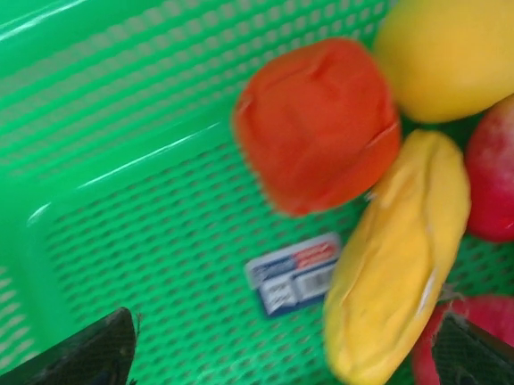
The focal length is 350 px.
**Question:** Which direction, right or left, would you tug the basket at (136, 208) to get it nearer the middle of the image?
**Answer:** Right

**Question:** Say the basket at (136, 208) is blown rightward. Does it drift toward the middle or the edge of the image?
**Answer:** The middle

